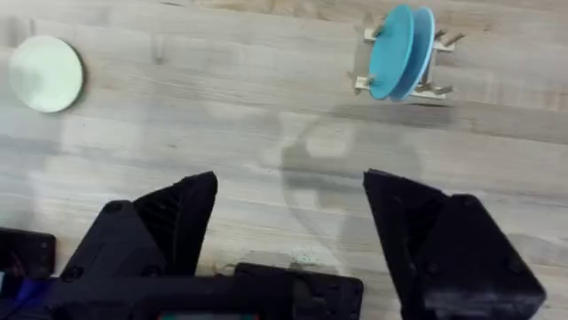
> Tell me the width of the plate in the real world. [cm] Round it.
12
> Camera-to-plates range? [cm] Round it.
38
